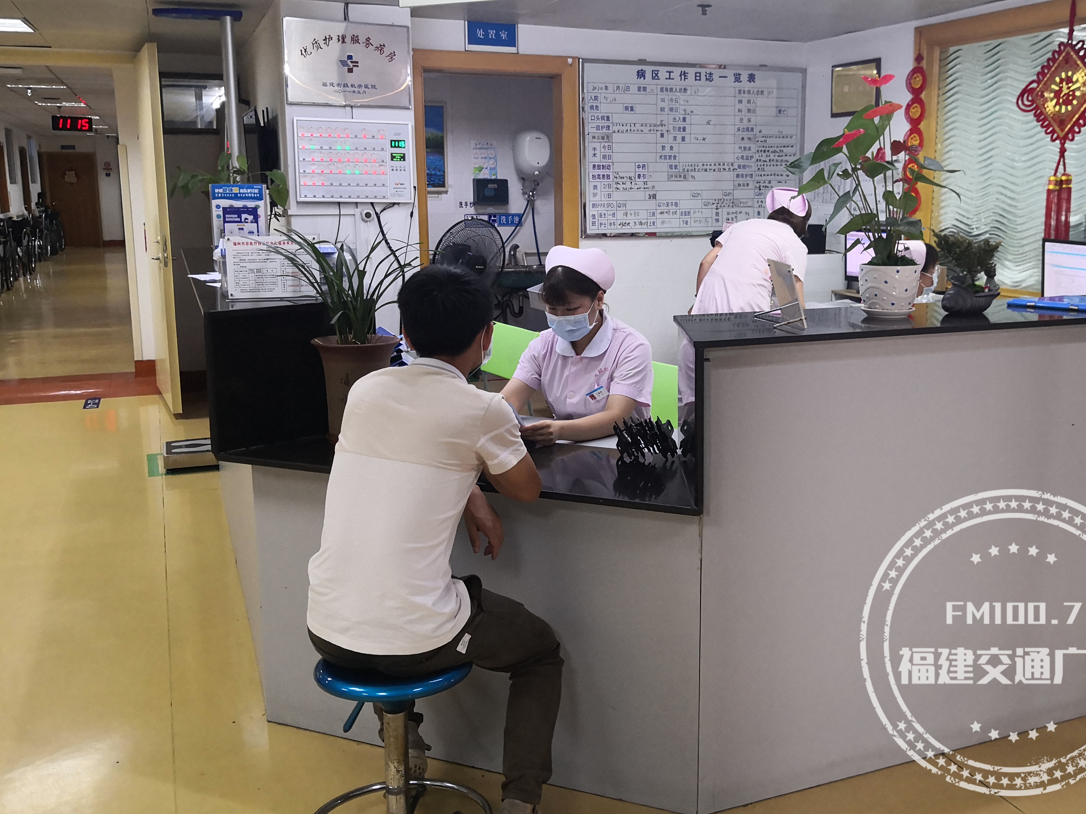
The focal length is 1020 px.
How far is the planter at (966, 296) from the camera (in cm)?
265.0
